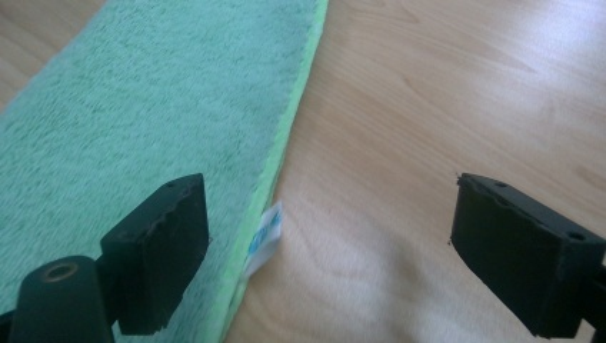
camera to the white care tag distance pls
In cm, please.
12.2 cm
wondering how long the white care tag is
In cm, please.
3.2 cm
